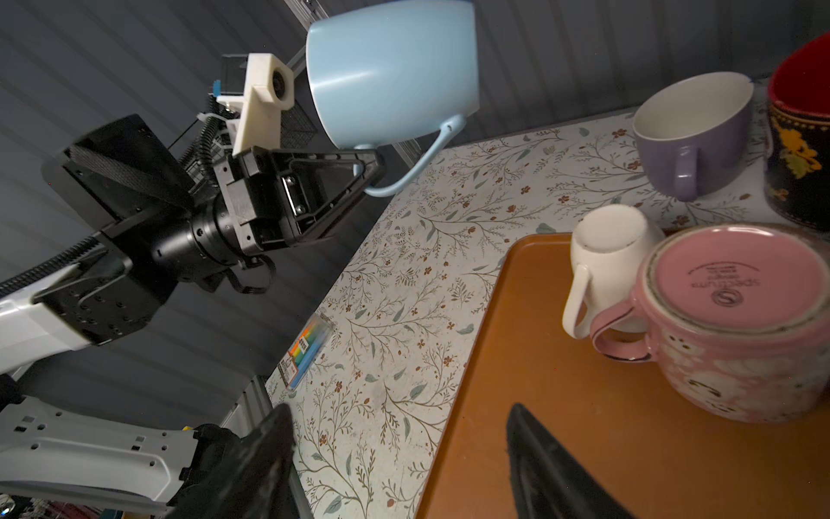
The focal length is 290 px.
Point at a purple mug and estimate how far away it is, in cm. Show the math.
Location: (693, 120)
Edge pixels: (685, 79), (713, 191)
Span in the image = √((713 - 685)² + (191 - 79)²) = 115 px
True span ≈ 11.5 cm
Depth = focal length · true span / span in the image = 290 · 11.5 / 115 = 29.0 cm
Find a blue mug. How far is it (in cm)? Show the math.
Location: (390, 56)
Edge pixels: (315, 104), (478, 91)
Span in the image = √((478 - 315)² + (104 - 91)²) = 164 px
True span ≈ 10.3 cm
Depth = focal length · true span / span in the image = 290 · 10.3 / 164 = 18.2 cm
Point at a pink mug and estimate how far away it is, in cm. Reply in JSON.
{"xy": [730, 294], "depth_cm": 16.7}
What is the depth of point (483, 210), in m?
0.535
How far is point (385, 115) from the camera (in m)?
0.189
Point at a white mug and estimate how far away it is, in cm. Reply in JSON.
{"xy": [615, 236], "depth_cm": 24.2}
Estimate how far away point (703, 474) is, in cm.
20.9
